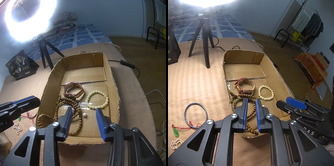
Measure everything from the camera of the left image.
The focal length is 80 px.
> What distance separates the pearl earring at (84, 115) from the camera? Report lengths in mm. A rough figure will do. Format: JSON
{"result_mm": 184}
> Now find how far the pearl earring at (84, 115) is from the cardboard box at (113, 81). Report lengths in mm. A rough figure will do. Format: JSON
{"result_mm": 105}
> How far into the scene is the brown-strap watch at (74, 91), counting from the camera? Report lengths in mm. A rough figure will do. Format: JSON
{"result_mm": 246}
> Point (82, 114) — depth? Report lengths in mm. A rough figure will do. Format: JSON
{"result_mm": 190}
